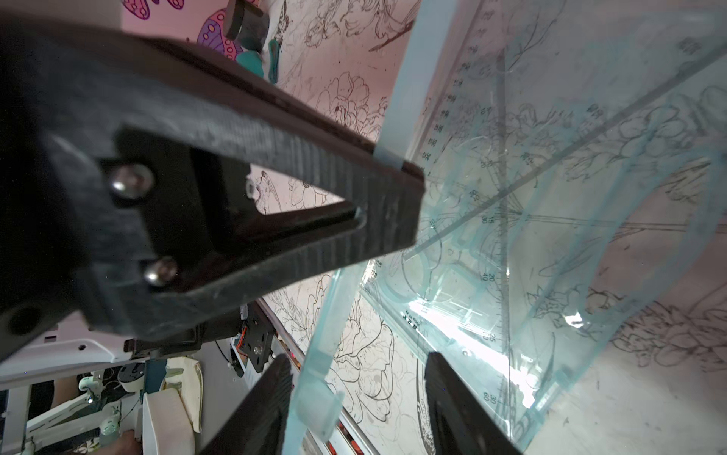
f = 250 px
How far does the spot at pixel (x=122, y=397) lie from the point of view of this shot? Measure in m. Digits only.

1.017

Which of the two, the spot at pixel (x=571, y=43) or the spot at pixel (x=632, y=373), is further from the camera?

spot at pixel (x=571, y=43)

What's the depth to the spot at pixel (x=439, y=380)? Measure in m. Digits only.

0.081

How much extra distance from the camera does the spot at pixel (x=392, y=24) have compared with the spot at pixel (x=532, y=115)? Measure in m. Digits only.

0.092

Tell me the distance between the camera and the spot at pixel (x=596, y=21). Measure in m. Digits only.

0.139

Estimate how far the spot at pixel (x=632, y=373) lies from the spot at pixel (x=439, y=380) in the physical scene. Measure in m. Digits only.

0.112

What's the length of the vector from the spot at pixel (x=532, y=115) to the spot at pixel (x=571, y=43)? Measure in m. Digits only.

0.039

